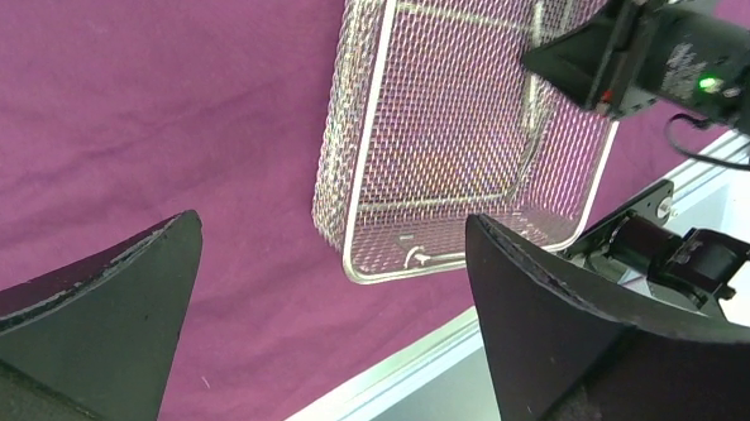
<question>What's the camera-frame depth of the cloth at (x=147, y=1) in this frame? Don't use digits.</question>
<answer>eleven inches</answer>
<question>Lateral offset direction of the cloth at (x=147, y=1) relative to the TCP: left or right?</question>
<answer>left</answer>
